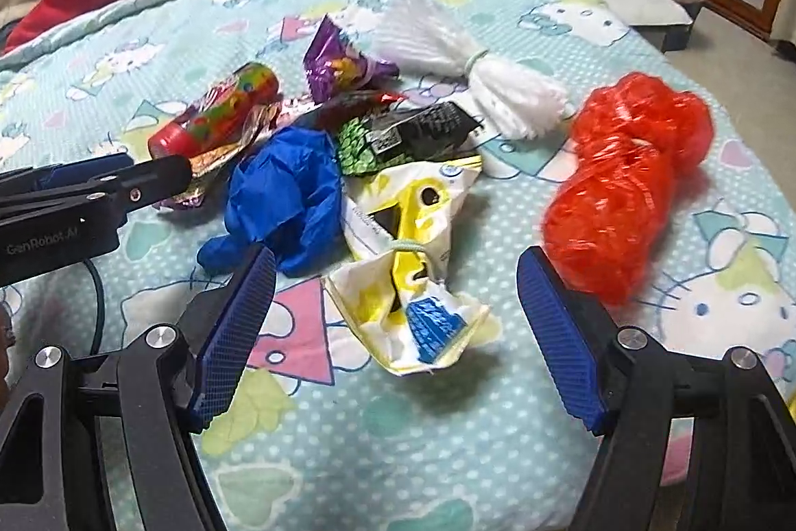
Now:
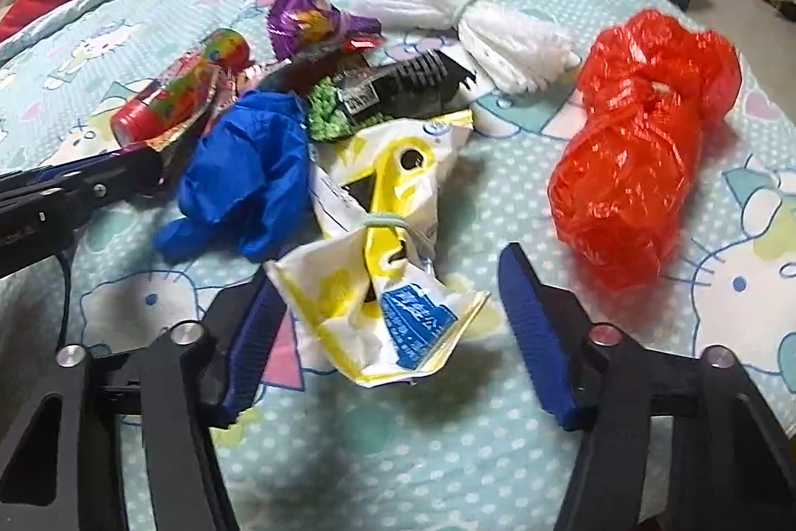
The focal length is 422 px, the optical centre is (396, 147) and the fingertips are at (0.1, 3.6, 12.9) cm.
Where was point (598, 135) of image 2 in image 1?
[583, 183]
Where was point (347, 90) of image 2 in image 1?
[374, 132]
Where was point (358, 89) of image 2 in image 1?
[384, 132]
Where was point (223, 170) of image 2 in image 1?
[267, 197]
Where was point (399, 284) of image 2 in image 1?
[421, 297]
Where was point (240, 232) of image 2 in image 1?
[279, 251]
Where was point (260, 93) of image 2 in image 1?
[297, 130]
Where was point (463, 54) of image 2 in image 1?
[472, 101]
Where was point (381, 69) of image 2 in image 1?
[403, 115]
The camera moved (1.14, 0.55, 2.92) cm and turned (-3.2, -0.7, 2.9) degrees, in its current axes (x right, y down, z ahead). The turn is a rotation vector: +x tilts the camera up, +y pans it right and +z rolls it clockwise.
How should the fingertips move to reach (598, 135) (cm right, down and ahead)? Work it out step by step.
In image 1: (583, 183)
Lens distortion: too large to triangulate
Depth ≈ 12.7 cm
Right of the camera ≈ 6.6 cm
Down from the camera ≈ -0.4 cm
From the fingertips = (right, down, depth) − fingertips = (6.6, -0.4, 12.7) − (0.1, 3.6, 12.9) = (6.5, -4.0, -0.2) cm
Between the fingers? no
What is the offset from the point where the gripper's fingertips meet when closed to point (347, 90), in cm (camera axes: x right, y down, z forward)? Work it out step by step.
In image 1: (374, 132)
Lens distortion: small
With the camera's turn undone = (374, 132) rotated by (3.2, 0.7, -2.9) degrees = (378, 109)
Shift in x = 378 − 347 = 31 px
Pixels from centre = 378 − 396 = -18 px
Depth = (focal length × move right − pixels from centre × move ahead) ÷ shift = (422 × 1.14 − (-18) × 2.92) ÷ 31 = (481.08 − (-52.56)) ÷ 31 = 533.64 ÷ 31 = 17.2 cm
Right of the camera = (x − centre x) × depth ÷ focal length = (347 − 396) × 17.2 ÷ 422 = -2.0 cm
Down from the camera = (y − centre y) × depth ÷ focal length = (90 − 147) × 17.2 ÷ 422 = -2.3 cm
From the fingertips = (right, down, depth) − fingertips = (-2.0, -2.3, 17.2) − (0.1, 3.6, 12.9) = (-2.1, -5.9, 4.3) cm
Between the fingers? no
